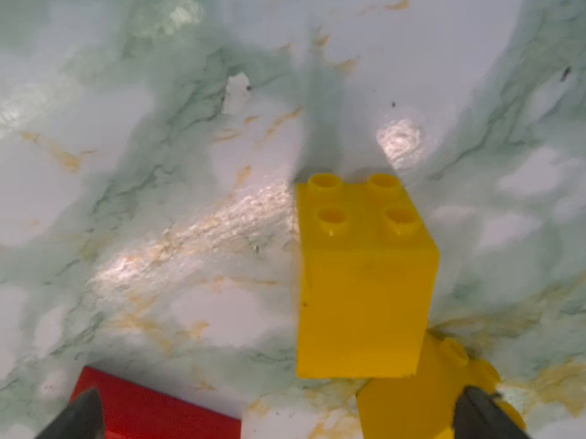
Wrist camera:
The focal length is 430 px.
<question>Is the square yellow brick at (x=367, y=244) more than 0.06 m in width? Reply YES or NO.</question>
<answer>NO</answer>
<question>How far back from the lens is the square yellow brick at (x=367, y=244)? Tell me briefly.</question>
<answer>Depth: 0.096 m.</answer>
